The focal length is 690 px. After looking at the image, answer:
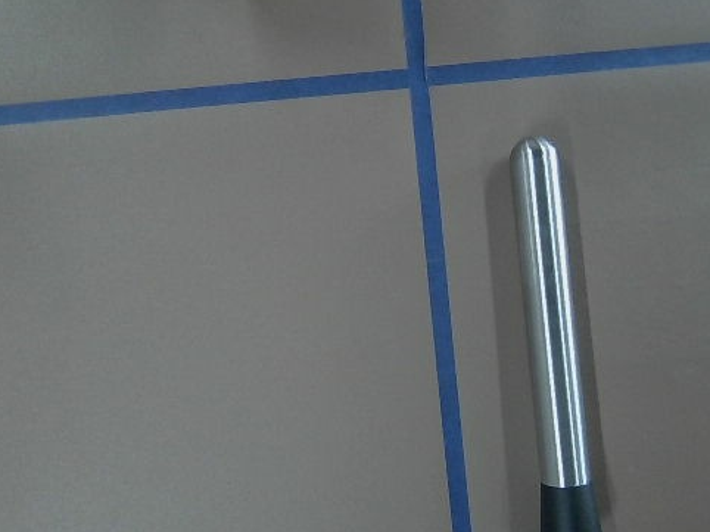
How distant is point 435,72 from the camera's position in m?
0.353

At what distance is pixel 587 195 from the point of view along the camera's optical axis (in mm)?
351

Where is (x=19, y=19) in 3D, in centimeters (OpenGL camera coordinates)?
(-16.6, 12.2, -35.6)

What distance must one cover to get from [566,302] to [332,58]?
170 millimetres

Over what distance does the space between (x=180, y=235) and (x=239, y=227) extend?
3.0 centimetres

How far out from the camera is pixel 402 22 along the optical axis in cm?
35.3

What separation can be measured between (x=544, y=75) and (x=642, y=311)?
0.132 m

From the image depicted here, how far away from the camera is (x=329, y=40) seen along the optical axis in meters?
0.354

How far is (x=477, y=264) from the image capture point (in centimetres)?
35.1

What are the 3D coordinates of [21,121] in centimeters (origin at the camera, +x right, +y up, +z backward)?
(-16.6, 7.2, -35.5)

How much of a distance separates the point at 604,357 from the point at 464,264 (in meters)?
0.088

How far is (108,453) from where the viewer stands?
351 mm

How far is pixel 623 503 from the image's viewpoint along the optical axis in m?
0.348

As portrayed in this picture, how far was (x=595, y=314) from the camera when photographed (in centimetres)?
35.0

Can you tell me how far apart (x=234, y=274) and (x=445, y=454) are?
14.3 centimetres

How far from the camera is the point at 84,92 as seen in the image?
1.164 feet

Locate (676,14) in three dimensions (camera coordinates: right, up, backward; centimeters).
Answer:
(16.6, 13.0, -35.2)

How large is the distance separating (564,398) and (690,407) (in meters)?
0.074
